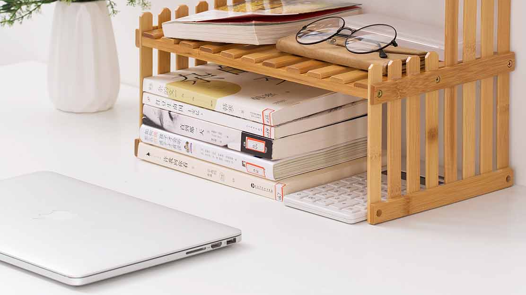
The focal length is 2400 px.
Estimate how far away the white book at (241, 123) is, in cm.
321.5
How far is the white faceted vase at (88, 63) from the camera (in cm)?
351.8
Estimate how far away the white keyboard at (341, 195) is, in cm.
313.3
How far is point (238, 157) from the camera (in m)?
3.219
